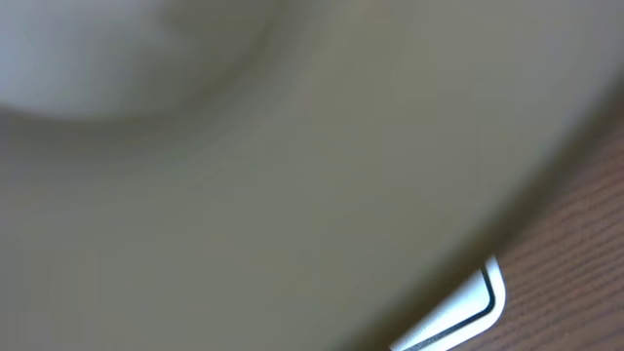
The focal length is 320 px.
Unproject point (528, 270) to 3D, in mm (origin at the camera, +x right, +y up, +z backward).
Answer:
(85, -37, -124)

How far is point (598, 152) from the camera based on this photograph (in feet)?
0.425

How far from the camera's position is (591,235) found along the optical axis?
5.03 inches

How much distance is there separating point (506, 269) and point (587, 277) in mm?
36

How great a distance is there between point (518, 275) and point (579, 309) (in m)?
0.030

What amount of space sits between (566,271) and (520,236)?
0.025 meters

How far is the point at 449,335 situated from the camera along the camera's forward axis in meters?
0.106

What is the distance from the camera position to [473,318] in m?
0.106

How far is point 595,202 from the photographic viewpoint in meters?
0.129

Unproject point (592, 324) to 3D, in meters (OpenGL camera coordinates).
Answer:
(0.112, -0.060, -0.126)

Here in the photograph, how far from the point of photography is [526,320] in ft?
0.405

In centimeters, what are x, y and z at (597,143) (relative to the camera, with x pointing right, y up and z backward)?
(11.7, 1.3, -13.0)

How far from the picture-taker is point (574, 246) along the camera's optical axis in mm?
127

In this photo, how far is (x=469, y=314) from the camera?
0.346 feet

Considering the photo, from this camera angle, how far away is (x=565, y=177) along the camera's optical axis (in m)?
0.128

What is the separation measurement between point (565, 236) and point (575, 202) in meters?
0.015
